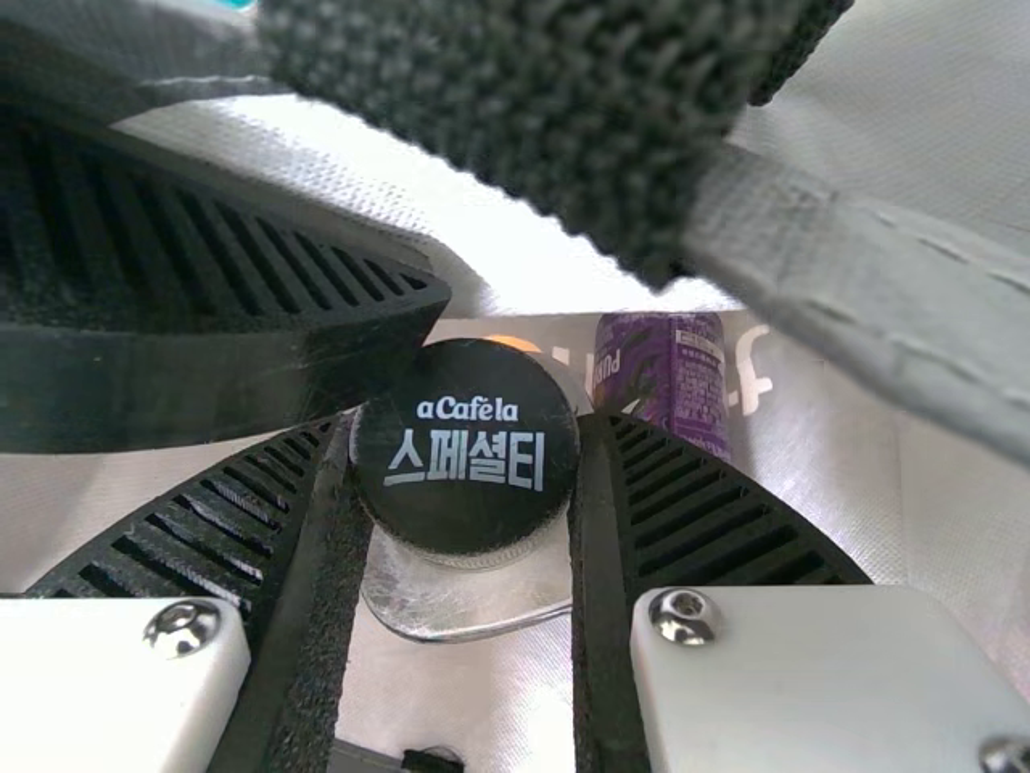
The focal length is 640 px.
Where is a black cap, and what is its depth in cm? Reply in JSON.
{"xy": [467, 451], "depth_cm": 10.3}
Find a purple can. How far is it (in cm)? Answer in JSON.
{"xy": [660, 363], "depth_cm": 24.2}
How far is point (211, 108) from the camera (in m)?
0.085
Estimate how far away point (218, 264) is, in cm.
7.9
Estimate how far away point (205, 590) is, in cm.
7.6
